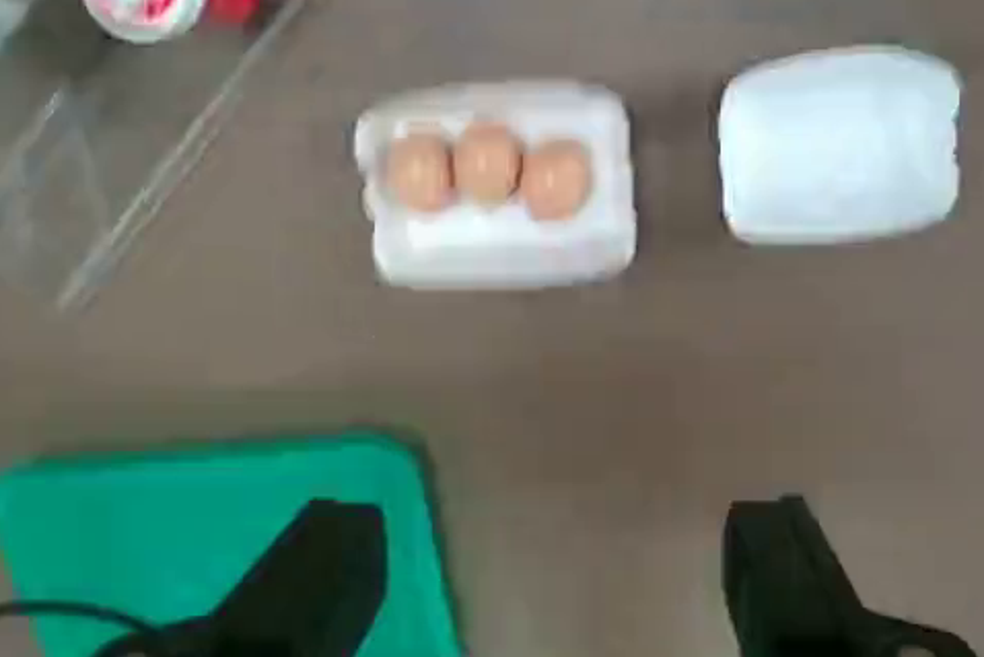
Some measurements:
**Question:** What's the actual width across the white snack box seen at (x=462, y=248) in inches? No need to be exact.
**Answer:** 7 inches.

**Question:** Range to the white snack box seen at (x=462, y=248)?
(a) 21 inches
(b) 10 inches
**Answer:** (a)

